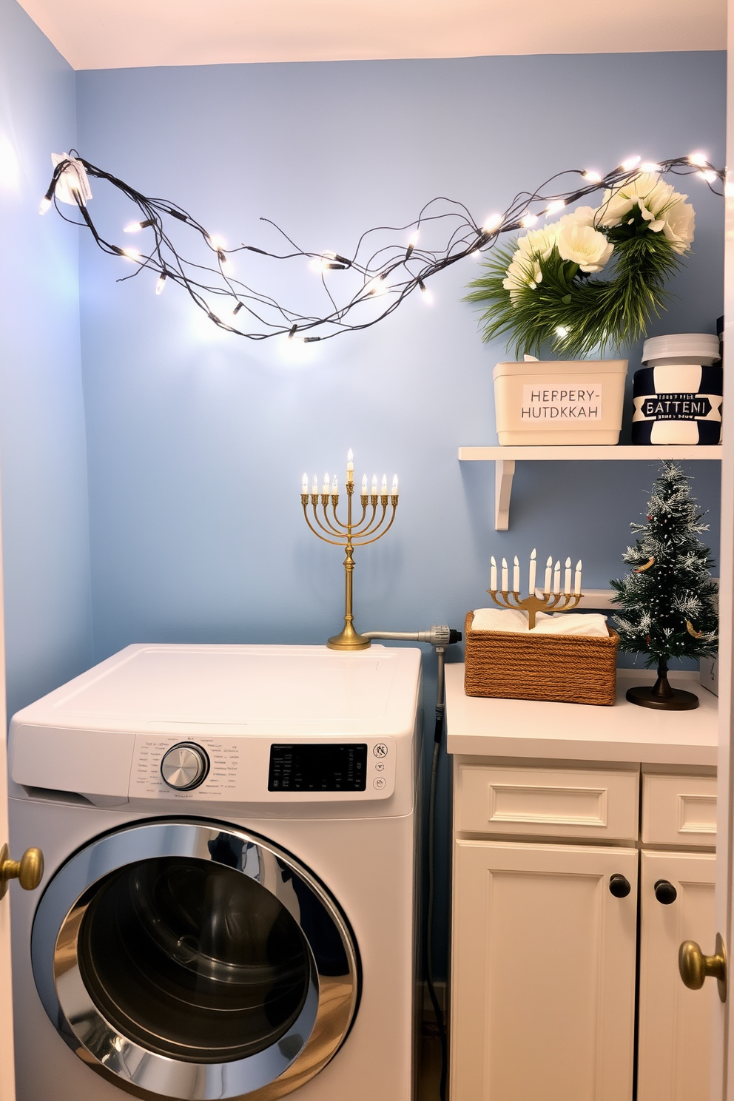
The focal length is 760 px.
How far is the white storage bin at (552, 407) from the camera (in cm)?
163.7
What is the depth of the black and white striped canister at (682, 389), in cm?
164.5
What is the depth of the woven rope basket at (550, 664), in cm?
159.6
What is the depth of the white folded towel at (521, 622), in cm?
166.2
